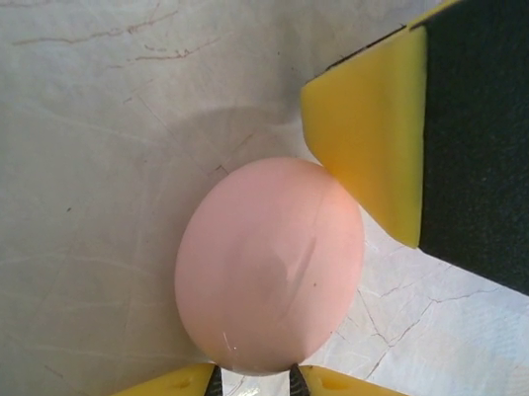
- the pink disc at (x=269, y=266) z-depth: 7cm
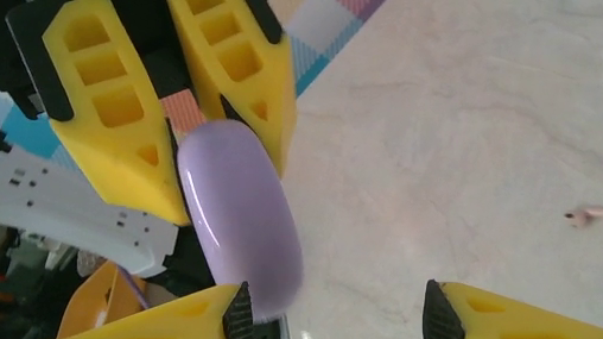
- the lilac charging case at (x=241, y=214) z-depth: 10cm
